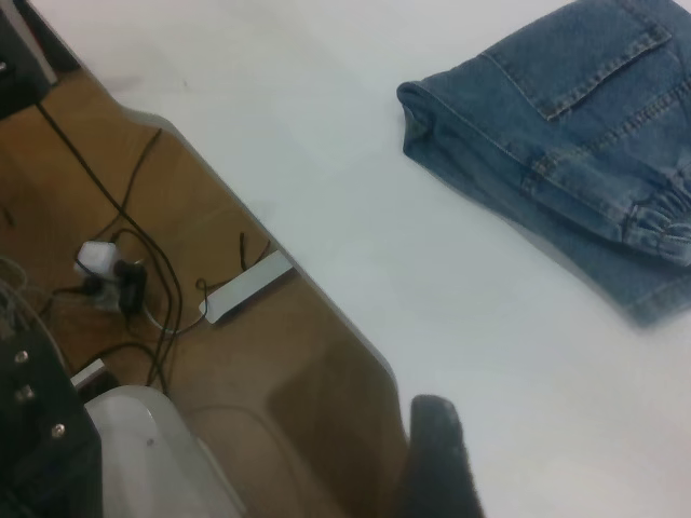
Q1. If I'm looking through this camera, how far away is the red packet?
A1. Not in frame

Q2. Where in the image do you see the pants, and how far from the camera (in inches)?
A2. (561, 130), 19.7 in

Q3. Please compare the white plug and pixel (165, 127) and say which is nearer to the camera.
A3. Pixel (165, 127)

